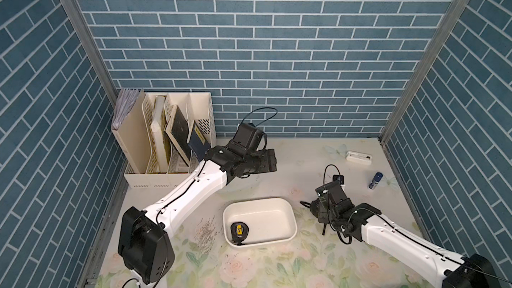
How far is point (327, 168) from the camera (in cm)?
69.3
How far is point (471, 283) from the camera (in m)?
0.47
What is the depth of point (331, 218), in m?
0.69
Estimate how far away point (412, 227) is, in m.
0.96
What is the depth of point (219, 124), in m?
1.19
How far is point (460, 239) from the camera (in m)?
0.84
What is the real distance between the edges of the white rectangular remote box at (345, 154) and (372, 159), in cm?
11.8
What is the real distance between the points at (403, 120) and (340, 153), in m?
0.30
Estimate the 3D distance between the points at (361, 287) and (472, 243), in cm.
35.1
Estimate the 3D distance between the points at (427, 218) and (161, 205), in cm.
97.2
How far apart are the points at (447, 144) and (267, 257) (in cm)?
71.3
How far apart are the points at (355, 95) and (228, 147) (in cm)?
70.8
